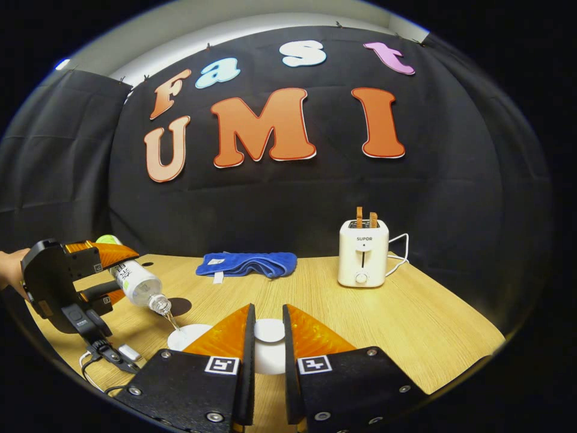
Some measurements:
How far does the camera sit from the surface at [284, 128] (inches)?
22.8 inches, roughly.
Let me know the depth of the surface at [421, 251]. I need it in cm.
It's roughly 53.7 centimeters from the lens.
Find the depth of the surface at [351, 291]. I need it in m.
It's about 0.406 meters away.
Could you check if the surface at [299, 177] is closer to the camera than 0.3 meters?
no
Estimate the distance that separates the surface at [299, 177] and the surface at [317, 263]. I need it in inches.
They're about 12.7 inches apart.
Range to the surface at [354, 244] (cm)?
That's 40.5 centimeters.
